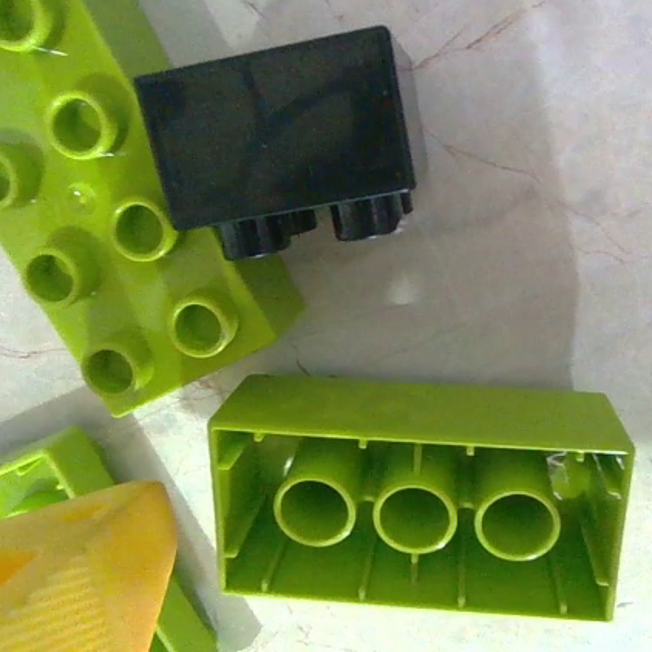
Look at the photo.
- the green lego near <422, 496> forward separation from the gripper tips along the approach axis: 1 cm.
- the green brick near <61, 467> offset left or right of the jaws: Left 6 cm.
